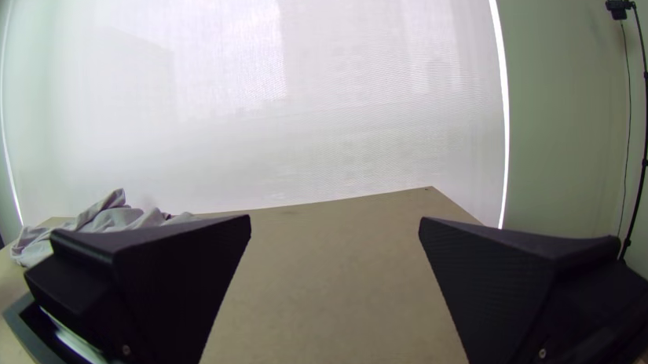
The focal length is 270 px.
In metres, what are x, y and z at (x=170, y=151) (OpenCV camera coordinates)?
(-0.364, -0.065, 0.561)

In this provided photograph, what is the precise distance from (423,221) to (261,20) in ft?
1.855

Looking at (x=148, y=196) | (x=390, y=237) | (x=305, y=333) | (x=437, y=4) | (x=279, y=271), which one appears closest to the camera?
(x=305, y=333)

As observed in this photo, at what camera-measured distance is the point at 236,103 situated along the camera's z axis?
54.4 centimetres

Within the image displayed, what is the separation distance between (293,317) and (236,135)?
41.9 centimetres

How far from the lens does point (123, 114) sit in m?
0.530

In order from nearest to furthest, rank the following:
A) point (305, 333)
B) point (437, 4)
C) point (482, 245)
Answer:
point (482, 245), point (305, 333), point (437, 4)

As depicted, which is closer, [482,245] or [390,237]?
[482,245]

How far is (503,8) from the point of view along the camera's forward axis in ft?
1.558

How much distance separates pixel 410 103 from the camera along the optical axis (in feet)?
1.856

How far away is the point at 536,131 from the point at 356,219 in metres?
0.508

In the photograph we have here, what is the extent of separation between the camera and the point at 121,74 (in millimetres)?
502

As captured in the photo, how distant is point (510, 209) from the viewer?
648 mm

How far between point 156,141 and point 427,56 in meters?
0.671

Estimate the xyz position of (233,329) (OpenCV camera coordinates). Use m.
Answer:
(-0.095, 0.157, 0.242)

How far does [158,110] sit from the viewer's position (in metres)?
0.535

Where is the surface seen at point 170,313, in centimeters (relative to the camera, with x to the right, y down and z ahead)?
(-4.1, 3.7, 5.8)

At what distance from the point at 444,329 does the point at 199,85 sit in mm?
615

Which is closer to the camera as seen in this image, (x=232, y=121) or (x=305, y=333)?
(x=305, y=333)

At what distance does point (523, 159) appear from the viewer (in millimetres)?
575

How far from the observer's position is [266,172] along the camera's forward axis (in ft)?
1.912

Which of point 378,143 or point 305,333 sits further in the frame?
point 378,143

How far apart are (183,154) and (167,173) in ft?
0.220
